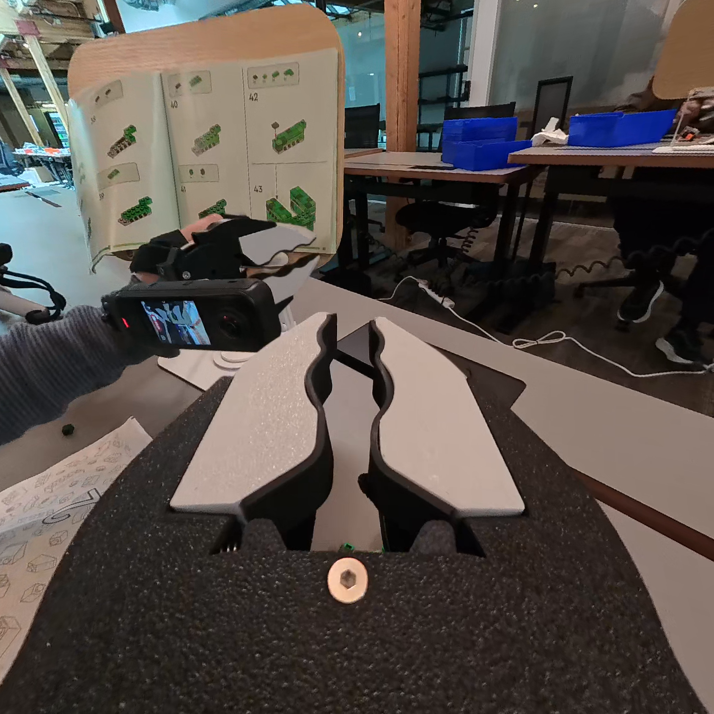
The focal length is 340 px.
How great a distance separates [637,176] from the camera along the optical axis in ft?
3.867

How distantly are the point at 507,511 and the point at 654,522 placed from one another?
32.3 centimetres

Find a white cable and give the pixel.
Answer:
(576,343)

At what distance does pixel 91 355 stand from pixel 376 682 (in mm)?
299

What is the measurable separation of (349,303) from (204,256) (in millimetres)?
395

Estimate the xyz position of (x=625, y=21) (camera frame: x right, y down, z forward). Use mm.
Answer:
(1914, -2401, 2377)

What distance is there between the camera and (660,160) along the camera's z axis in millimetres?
1033

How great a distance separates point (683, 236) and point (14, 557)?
1668 mm

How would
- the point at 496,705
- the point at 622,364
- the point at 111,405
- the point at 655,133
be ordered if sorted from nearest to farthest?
the point at 496,705 < the point at 111,405 < the point at 655,133 < the point at 622,364

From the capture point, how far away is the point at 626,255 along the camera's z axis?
1268 mm

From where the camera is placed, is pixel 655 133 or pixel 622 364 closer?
pixel 655 133

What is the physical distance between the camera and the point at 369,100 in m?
4.216

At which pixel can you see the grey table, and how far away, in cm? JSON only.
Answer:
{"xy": [604, 444], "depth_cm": 34.8}

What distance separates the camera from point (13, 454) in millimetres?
374

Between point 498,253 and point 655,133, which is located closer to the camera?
point 655,133

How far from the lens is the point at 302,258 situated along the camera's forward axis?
0.328m

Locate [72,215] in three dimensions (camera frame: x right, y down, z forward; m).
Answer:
(-1.076, -0.537, 1.245)

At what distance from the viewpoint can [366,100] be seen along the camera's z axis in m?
4.238

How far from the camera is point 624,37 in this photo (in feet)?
7.935

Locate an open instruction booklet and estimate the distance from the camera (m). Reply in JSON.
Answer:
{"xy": [209, 137], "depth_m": 0.343}
